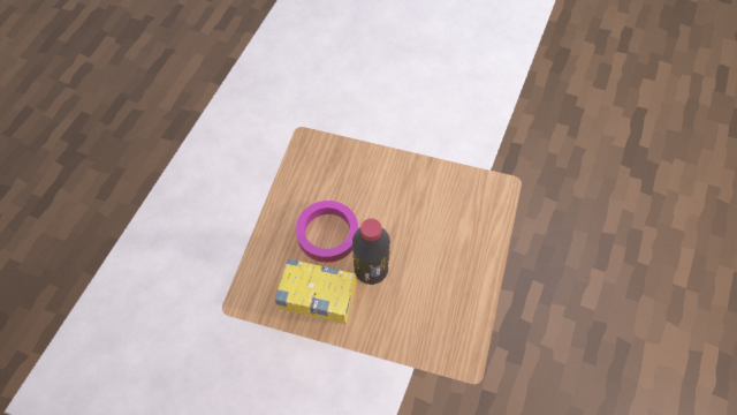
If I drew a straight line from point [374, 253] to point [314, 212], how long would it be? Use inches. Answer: 7.1 inches
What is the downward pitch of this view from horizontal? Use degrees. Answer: 61 deg
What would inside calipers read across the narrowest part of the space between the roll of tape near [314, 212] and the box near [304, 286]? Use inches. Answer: 0.9 inches
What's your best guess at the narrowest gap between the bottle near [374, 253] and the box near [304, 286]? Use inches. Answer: 0.3 inches
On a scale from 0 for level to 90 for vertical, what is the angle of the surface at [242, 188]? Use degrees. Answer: 0 deg
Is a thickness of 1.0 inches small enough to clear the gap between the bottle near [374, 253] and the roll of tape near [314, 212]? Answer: nope
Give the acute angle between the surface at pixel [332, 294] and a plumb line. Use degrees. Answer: 90 deg
